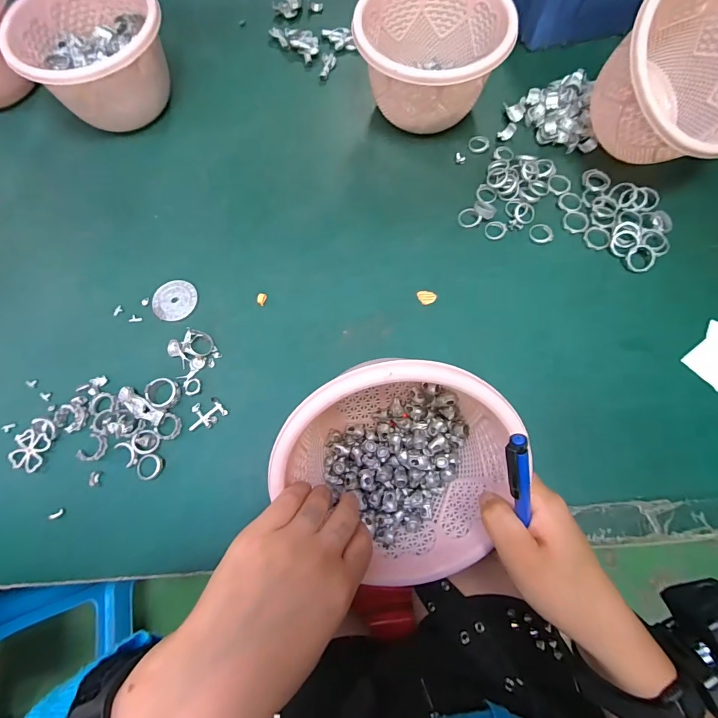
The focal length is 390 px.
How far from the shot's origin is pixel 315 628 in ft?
0.589

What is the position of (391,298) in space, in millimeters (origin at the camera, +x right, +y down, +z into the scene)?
(31, -58, 372)

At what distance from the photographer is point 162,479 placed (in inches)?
12.88

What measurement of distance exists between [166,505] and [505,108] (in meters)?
0.521

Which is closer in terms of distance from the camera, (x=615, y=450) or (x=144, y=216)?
(x=615, y=450)

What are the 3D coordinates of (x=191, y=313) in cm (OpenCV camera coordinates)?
(-16.0, -4.3, 37.2)

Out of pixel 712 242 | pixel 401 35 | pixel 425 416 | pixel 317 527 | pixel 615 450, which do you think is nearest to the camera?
pixel 317 527

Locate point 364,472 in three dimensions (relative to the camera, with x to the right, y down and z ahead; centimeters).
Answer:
(0.4, 8.3, 28.7)

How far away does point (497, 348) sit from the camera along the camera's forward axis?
35.9cm

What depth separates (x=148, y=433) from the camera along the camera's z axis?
333 millimetres

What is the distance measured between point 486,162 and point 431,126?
0.070 metres

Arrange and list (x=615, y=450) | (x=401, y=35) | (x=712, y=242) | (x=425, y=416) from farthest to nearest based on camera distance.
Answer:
(x=401, y=35)
(x=712, y=242)
(x=615, y=450)
(x=425, y=416)

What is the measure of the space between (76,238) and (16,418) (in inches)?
7.39

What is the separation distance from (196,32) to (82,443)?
1.652 feet

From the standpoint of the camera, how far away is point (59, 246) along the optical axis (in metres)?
0.402

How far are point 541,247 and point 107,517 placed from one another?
1.497ft

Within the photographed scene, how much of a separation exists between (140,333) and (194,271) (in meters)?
0.078

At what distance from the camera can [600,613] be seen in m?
0.207

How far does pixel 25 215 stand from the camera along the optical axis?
1.371 ft

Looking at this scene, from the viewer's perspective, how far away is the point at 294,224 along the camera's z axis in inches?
15.67

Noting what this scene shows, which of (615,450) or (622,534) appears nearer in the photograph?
(622,534)

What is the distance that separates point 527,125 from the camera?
42.5 centimetres

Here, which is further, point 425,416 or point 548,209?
point 548,209
